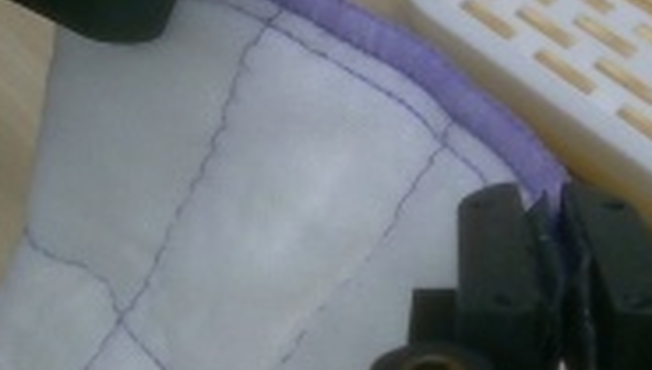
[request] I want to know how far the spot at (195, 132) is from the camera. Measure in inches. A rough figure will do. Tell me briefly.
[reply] The camera sees the spot at (195, 132) at a depth of 5 inches.
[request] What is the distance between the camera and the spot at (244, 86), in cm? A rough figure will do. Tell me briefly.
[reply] Looking through the camera, the spot at (244, 86) is about 13 centimetres away.
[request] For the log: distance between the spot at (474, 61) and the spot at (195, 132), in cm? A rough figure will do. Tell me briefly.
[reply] As the crow flies, the spot at (474, 61) to the spot at (195, 132) is 11 centimetres.
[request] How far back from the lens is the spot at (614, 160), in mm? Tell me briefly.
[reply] Measured from the camera, the spot at (614, 160) is 189 millimetres away.
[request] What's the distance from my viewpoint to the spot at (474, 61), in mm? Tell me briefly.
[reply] The depth of the spot at (474, 61) is 218 millimetres.
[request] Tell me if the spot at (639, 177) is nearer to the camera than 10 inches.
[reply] Yes
